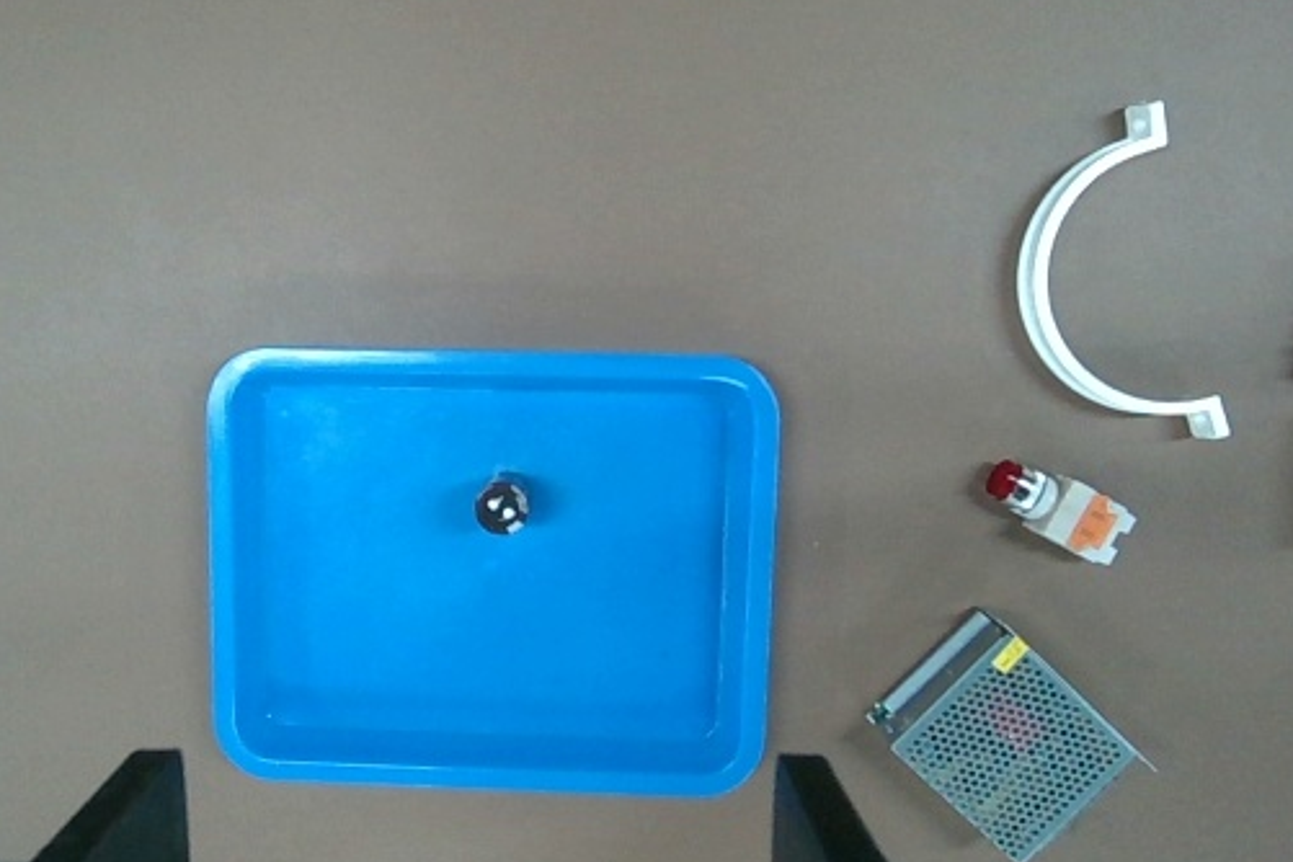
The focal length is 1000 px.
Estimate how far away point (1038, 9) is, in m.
0.58
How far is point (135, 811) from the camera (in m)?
0.13
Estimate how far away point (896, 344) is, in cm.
59.6
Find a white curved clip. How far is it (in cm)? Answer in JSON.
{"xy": [1144, 122], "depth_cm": 56.9}
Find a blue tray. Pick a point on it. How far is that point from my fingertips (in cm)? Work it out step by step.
Where the fingertips would meet: pixel (479, 810), depth: about 16.4 cm
Blue tray: pixel (581, 651), depth: about 61.7 cm
Forward = object depth - fingertip depth = 61.7 - 16.4 = 45.3 cm
Right of the fingertips: about 3.5 cm
Down from the fingertips: about 7.3 cm
Straight-line distance = sqrt(forward^2 + right^2 + down^2) = sqrt(45.3^2 + 3.5^2 + 7.3^2) = 46.0 cm
